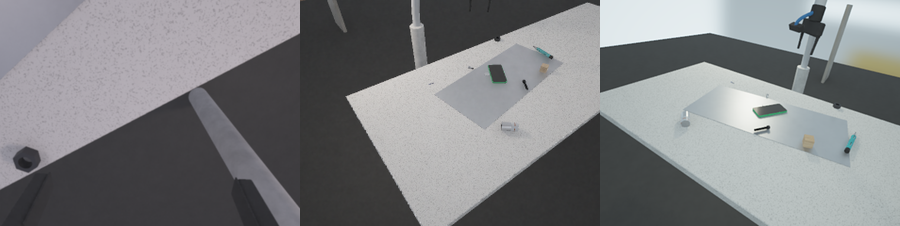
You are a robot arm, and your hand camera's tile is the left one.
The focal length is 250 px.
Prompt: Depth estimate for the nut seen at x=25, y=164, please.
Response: About 0.37 m.

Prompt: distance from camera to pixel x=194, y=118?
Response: About 1.28 m.

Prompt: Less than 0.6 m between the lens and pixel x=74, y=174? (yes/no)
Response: No.

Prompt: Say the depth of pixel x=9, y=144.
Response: About 0.36 m.

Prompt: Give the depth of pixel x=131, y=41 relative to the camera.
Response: About 0.31 m.

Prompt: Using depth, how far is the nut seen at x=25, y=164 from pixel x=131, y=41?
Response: About 0.24 m.

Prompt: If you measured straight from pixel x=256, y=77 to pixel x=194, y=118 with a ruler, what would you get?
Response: About 0.34 m.

